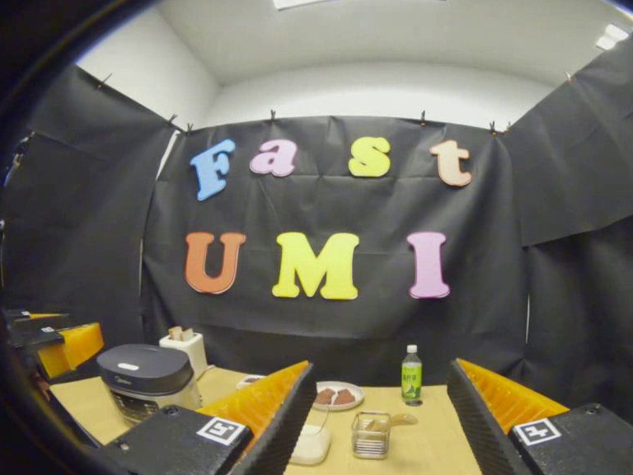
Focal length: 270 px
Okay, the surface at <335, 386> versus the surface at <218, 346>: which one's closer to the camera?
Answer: The surface at <335, 386>, by the look of it.
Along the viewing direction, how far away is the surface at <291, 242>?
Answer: About 44 inches from the camera.
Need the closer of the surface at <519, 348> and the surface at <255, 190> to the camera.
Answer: The surface at <519, 348> is the nearer one.
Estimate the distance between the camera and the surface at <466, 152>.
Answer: Depth: 43 inches.
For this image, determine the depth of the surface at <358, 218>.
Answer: About 44 inches.
